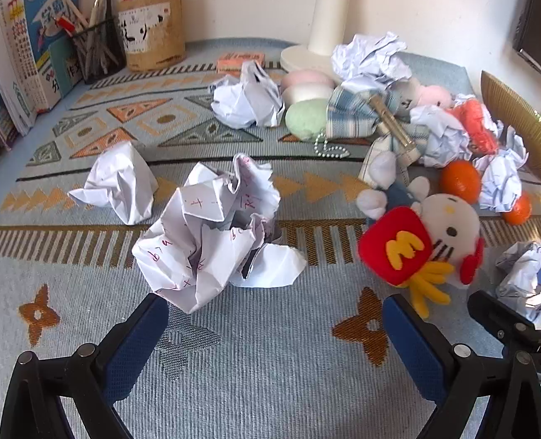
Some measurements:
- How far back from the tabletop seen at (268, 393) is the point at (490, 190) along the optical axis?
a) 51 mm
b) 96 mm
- a) 51 mm
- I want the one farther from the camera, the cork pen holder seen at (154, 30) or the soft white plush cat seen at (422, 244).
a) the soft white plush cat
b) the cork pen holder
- b) the cork pen holder
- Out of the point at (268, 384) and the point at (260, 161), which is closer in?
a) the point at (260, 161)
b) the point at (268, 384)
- b) the point at (268, 384)
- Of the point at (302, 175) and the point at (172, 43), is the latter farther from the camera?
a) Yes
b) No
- a) Yes
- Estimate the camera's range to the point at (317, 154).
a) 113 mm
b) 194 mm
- b) 194 mm
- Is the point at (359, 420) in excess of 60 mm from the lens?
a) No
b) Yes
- b) Yes
